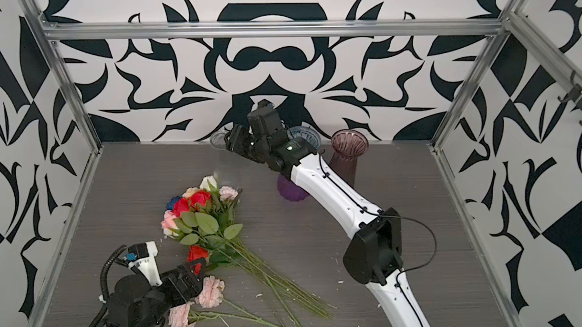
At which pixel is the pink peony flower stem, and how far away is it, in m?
(211, 301), 0.863 m
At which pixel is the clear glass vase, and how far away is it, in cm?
(217, 140), 93.4 cm
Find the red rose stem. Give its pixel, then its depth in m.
(196, 252), 0.928 m
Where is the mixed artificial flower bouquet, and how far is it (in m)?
(239, 284), 0.918 m
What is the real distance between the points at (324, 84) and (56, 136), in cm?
82.0
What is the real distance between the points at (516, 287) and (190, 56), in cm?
106.6
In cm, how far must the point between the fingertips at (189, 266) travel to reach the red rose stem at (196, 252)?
12.8
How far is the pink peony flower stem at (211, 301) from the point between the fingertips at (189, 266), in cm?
12.5
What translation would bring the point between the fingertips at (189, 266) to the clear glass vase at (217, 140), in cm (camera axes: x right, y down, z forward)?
4.8, -29.2, 13.4
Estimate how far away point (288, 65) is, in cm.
107.0
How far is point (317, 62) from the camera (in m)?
1.062
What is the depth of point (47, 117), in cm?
101.4
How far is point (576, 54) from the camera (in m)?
0.762
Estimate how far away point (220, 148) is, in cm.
95.6
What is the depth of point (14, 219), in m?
0.875
